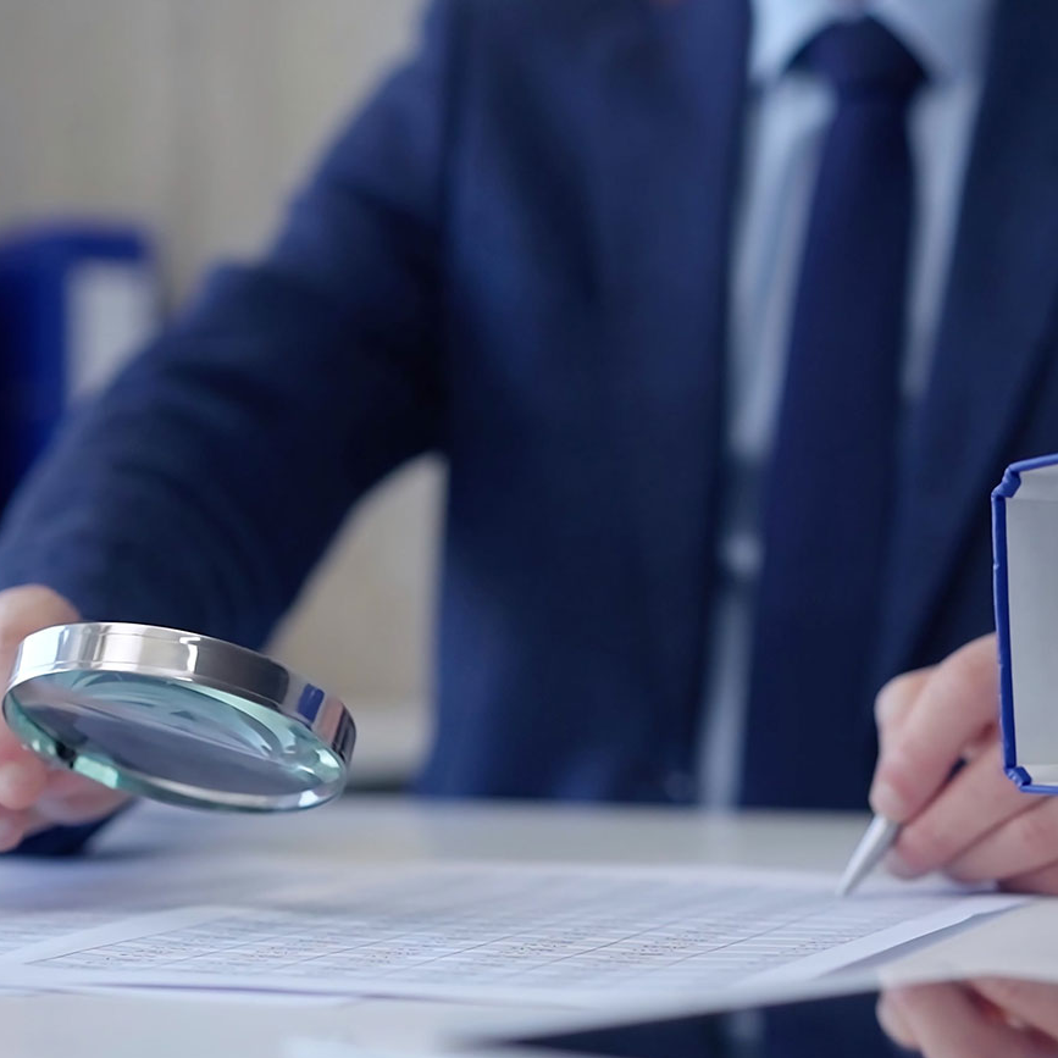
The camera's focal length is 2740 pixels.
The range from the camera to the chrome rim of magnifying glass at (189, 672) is 71.5 cm.
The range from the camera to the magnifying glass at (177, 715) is 76.5 cm.
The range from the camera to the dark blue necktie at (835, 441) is 118.4 cm.
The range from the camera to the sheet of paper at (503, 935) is 70.7 cm.
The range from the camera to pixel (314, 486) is 123.3 cm.
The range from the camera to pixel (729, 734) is 123.5 cm.
